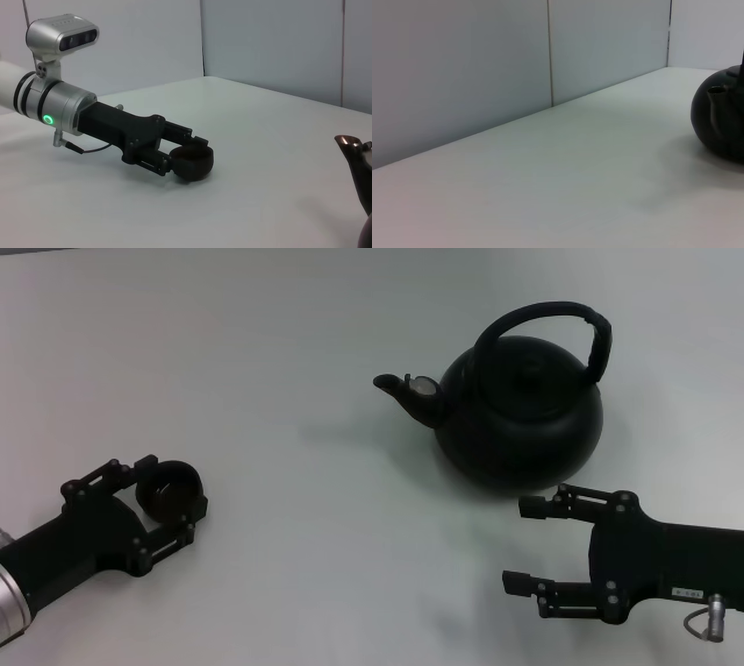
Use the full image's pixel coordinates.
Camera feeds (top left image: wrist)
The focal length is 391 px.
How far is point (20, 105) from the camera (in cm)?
46.9
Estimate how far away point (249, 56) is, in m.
0.849
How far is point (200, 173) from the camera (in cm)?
42.9
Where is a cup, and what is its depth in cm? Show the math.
Pixel: (194, 163)
Edge pixels: (172, 166), (213, 159)
Span in the image = √((213 − 172)² + (166 − 159)²) = 42 px
Physical span ≈ 4.7 cm
Depth = focal length × physical span ÷ span in the image = 391 × 4.7 ÷ 42 = 43.8 cm
